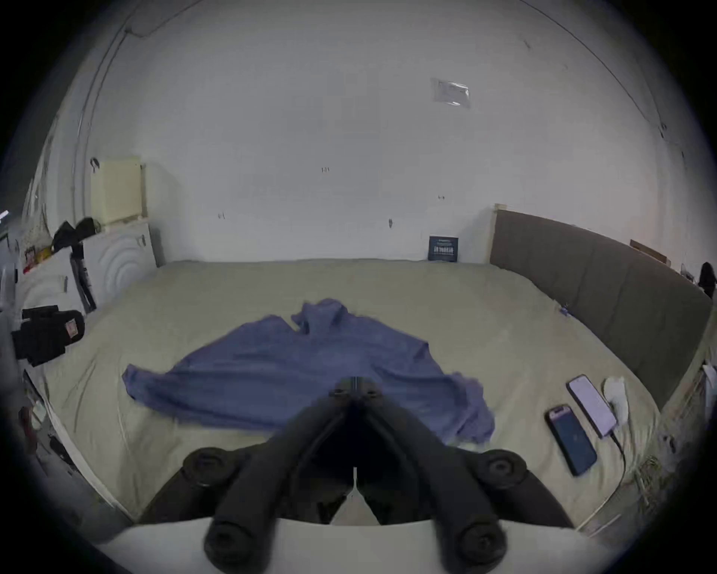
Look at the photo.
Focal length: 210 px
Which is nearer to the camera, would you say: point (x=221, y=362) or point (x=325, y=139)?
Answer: Point (x=221, y=362)
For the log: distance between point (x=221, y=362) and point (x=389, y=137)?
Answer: Around 114.0 centimeters
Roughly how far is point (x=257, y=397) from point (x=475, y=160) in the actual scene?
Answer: Around 133.8 centimeters
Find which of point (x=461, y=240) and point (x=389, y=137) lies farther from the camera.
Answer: Point (x=461, y=240)
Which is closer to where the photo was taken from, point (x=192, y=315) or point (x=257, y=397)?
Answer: Point (x=257, y=397)
